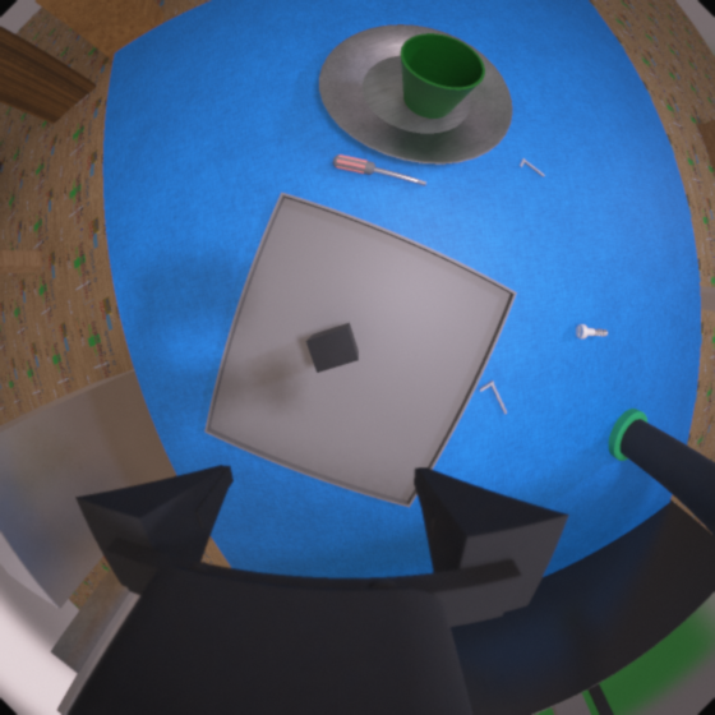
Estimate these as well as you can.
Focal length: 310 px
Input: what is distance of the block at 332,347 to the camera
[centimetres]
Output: Approximately 29 centimetres.
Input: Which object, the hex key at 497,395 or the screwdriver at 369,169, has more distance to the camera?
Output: It would be the hex key.
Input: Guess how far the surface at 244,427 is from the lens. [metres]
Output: It's about 0.36 metres away.
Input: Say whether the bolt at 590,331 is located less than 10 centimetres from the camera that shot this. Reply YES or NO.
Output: NO
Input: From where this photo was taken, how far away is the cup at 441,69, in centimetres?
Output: It's roughly 23 centimetres from the lens.
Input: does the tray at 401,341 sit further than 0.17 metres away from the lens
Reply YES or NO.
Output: YES
